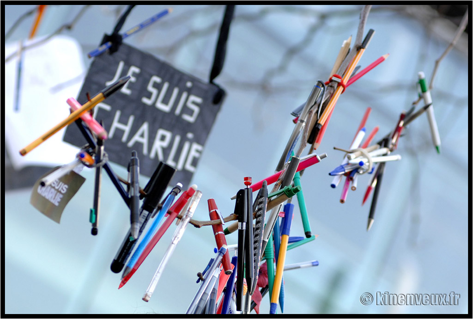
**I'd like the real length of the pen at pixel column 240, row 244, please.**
Probably 13.6 cm.

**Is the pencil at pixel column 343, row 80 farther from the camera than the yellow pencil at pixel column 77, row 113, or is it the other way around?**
the pencil

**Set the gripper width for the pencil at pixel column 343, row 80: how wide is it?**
The pencil at pixel column 343, row 80: about 0.6 cm.

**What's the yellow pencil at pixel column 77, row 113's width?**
0.8 cm

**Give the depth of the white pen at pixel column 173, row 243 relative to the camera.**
That's 78.4 cm.

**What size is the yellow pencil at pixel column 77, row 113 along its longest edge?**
Probably 13.7 cm.

